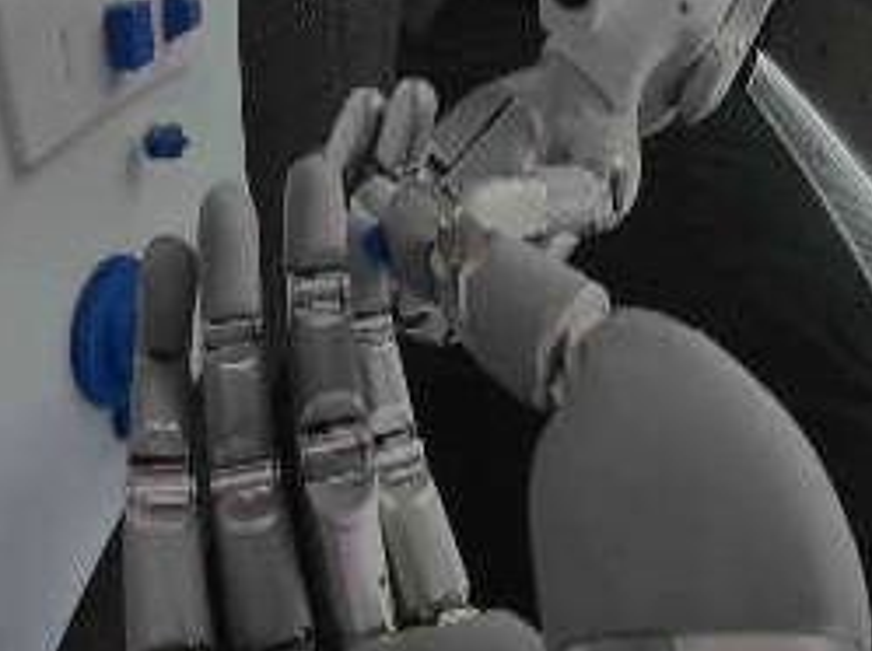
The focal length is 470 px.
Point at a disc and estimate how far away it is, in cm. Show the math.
Pixel: (110, 341)
Opposite edges: (97, 406), (109, 256)
Apparent size = √((109 - 97)² + (406 - 256)²) = 150 px
Physical size ≈ 5.7 cm
Distance = focal length · physical size / apparent size = 470 · 5.7 / 150 = 17.9 cm
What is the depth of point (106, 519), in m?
0.202
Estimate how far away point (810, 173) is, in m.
2.055
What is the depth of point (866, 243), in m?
1.669
